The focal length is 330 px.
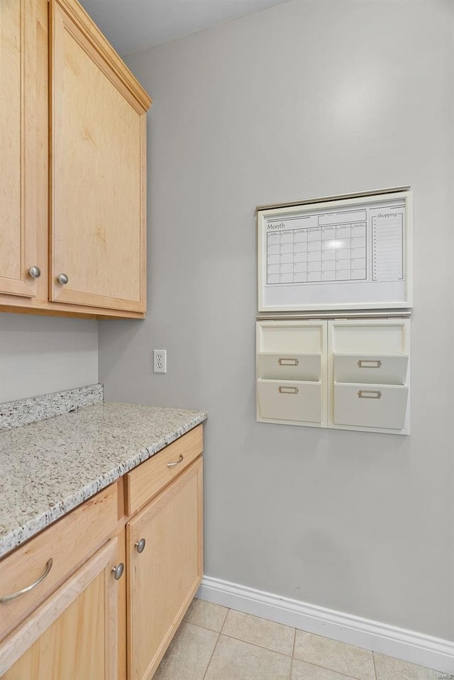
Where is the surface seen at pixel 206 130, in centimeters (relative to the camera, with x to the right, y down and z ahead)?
(-10, -95, 151)

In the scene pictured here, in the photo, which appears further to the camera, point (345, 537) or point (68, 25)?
point (345, 537)

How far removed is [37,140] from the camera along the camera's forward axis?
39.2 inches

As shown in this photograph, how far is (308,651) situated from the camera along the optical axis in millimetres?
1288

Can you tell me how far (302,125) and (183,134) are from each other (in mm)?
547

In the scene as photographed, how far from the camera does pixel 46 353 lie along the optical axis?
1.42 m

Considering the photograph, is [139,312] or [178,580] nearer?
[178,580]

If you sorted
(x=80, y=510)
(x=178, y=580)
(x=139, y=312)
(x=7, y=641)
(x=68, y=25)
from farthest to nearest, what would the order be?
(x=139, y=312) > (x=178, y=580) > (x=68, y=25) > (x=80, y=510) > (x=7, y=641)

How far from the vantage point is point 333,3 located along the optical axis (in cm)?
131

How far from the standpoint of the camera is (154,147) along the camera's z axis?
5.22ft

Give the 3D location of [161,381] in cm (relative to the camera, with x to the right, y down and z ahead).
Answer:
(-32, 20, 160)

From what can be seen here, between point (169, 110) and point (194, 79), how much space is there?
17 cm

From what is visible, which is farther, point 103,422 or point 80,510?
point 103,422

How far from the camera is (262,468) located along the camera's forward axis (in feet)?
4.76

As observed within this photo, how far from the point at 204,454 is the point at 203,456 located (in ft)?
0.05

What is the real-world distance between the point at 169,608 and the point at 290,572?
52cm

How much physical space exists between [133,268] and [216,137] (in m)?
0.70

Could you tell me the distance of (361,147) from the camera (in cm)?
129

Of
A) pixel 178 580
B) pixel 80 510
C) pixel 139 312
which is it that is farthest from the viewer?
pixel 139 312

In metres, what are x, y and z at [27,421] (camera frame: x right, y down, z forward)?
(-0.77, 0.31, 1.28)

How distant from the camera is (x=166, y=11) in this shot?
141 centimetres

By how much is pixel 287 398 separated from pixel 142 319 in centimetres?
79

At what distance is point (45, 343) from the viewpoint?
55.6 inches
